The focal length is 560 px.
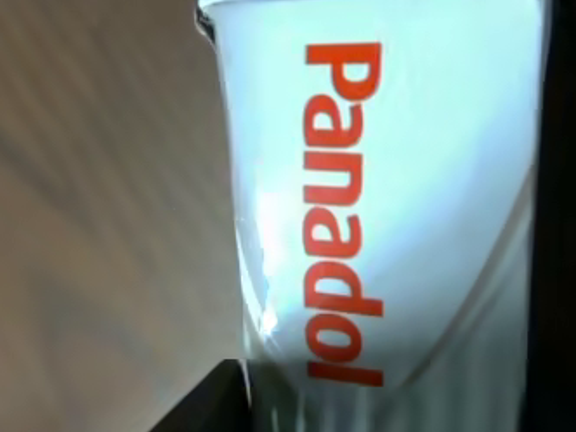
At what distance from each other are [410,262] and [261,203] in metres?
0.022

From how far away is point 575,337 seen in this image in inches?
3.43

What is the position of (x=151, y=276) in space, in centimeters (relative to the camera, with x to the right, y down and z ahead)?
(-3.3, 1.5, 14.8)

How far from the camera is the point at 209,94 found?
0.120 m

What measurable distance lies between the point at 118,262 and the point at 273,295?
8.3 centimetres

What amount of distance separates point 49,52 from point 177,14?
46mm

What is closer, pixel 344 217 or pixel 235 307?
pixel 344 217

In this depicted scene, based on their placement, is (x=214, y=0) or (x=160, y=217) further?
(x=160, y=217)

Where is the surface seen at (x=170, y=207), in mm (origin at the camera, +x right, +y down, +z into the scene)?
(-27, -2, 137)

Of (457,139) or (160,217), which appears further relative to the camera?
(160,217)

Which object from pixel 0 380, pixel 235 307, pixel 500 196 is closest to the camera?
pixel 500 196

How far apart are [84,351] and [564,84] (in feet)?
0.498

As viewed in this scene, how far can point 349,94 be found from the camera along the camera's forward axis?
0.231 ft

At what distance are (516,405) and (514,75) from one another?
0.138ft

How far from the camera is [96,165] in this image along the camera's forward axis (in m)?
0.149

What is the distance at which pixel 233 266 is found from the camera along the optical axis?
0.130 m

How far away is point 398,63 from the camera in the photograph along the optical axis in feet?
0.219

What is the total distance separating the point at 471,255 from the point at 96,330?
130 mm

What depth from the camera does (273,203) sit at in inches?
3.10

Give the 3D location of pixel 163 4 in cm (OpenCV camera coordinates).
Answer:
(-2.5, -4.4, 12.1)

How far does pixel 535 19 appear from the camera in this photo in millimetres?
59

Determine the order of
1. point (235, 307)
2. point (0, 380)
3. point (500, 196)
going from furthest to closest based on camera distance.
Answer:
1. point (0, 380)
2. point (235, 307)
3. point (500, 196)

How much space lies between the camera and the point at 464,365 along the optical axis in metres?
0.072
